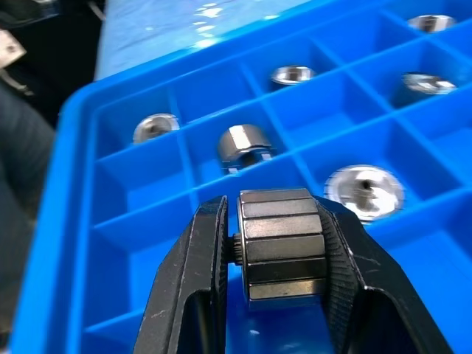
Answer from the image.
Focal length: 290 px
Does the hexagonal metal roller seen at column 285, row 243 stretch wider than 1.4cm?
yes
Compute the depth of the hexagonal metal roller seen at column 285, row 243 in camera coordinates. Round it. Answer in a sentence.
The depth of the hexagonal metal roller seen at column 285, row 243 is 3in.
